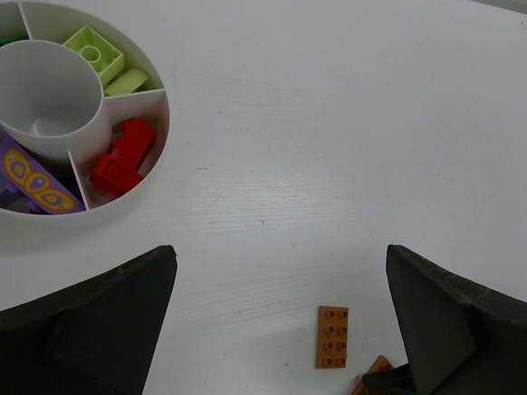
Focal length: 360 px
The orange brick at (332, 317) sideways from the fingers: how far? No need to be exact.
Estimate: 2 inches to the right.

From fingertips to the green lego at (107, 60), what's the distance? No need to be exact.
Around 9 inches to the green lego at (107, 60).

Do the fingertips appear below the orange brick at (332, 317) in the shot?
No.

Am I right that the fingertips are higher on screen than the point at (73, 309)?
Yes.

